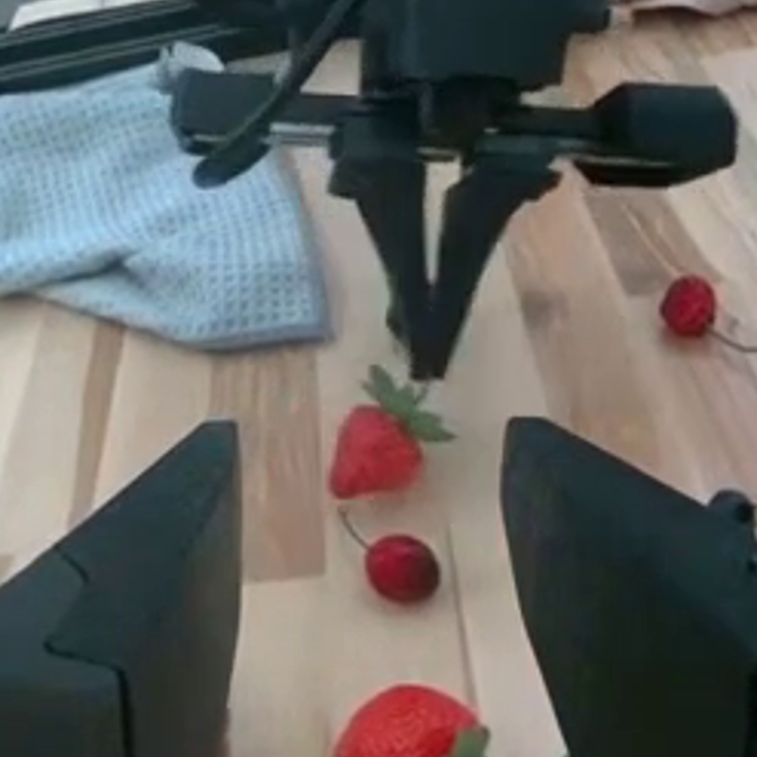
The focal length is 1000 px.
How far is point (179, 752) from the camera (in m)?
0.073
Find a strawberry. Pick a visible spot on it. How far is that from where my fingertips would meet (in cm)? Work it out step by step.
Where the fingertips would meet: at (376, 457), depth ≈ 10.9 cm
Strawberry: at (387, 427), depth ≈ 34.8 cm
Forward = object depth − fingertip depth = 34.8 − 10.9 = 23.9 cm
Right of the fingertips ≈ 2.7 cm
Down from the fingertips ≈ 3.0 cm
Distance = √(forward² + right² + down²) = √(23.9² + 2.7² + 3.0²) = 24.2 cm
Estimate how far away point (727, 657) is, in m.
0.061
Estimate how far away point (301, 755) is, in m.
0.293
